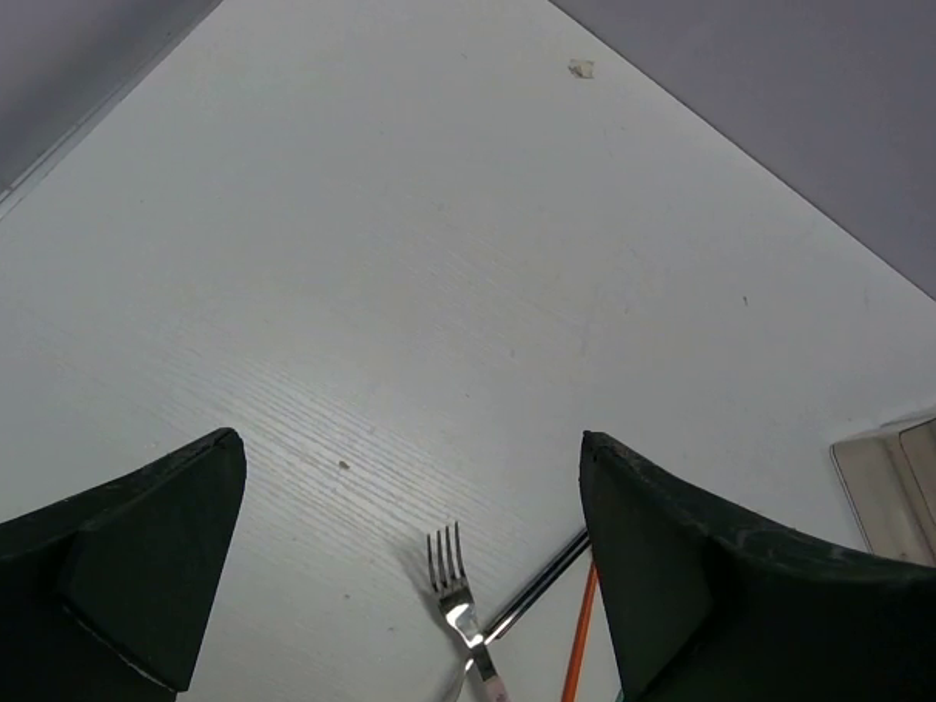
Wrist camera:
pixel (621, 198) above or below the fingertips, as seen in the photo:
Above.
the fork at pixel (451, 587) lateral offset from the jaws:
1.8 cm right.
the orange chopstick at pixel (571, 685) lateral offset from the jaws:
9.7 cm right.
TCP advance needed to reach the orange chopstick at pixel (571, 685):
1.1 cm.
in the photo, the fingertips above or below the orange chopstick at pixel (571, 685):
Above.
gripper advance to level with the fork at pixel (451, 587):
5.8 cm.
